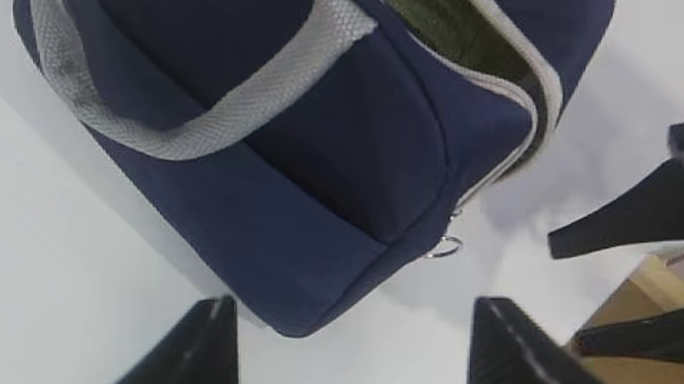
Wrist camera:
1. Identify whether the bag seen at <316, 129> is left or right of the gripper in the image.
A) left B) right
A) left
2. Distance the end effector must still advance to come level with the bag seen at <316, 129>?
A) 31.3 cm B) 19.2 cm C) 11.8 cm D) 7.2 cm
C) 11.8 cm
